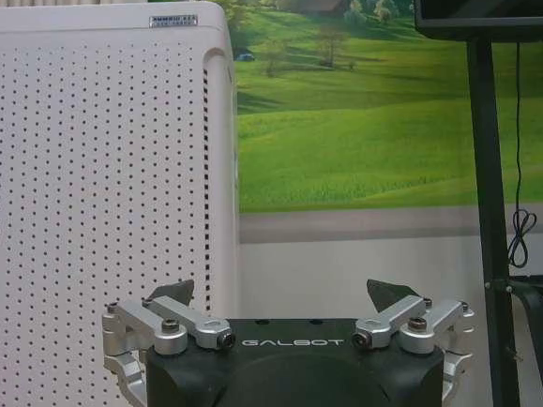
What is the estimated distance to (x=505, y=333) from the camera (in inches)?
34.52

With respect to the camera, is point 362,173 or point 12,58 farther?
point 362,173

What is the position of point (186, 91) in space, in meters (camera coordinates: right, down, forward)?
(-0.122, -0.160, 0.521)

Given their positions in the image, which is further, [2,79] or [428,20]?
[428,20]

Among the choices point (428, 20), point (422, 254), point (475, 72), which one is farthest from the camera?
point (422, 254)

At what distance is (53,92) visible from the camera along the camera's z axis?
0.518 m

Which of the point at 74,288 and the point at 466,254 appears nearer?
the point at 74,288

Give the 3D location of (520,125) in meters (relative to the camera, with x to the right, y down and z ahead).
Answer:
(0.711, -0.224, 1.058)

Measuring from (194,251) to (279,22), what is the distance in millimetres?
850

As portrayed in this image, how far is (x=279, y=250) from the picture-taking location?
3.396 ft

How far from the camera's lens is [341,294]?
1027mm

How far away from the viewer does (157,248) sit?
0.502m

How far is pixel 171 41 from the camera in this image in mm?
527

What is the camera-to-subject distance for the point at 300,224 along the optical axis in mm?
1040

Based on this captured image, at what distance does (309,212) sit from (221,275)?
55.8 cm

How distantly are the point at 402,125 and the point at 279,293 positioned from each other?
1.946 feet

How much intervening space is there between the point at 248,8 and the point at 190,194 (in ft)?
2.667

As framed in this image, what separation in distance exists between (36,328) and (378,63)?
103.8 centimetres

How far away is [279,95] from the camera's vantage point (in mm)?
1068

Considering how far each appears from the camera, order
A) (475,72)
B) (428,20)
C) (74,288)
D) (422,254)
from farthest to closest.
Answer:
(422,254) → (475,72) → (428,20) → (74,288)

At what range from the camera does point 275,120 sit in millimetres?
1062

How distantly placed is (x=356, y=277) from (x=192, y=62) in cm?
73.7

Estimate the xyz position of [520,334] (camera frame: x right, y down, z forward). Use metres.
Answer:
(0.681, 0.357, 1.015)
